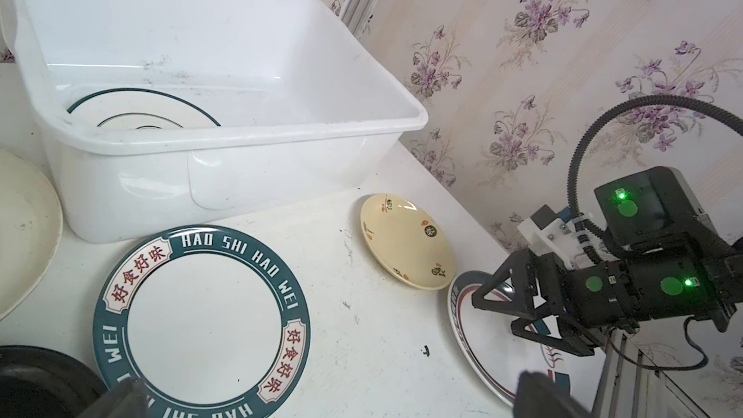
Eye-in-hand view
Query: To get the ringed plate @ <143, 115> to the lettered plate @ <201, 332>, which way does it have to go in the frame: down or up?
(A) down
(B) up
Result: A
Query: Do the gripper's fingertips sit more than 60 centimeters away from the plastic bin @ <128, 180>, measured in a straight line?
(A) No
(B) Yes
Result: A
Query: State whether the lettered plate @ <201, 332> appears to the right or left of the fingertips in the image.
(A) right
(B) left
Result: B
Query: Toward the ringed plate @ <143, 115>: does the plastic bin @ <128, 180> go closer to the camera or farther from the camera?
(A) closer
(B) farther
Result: B
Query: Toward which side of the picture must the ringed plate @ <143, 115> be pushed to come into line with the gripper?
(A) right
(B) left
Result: A
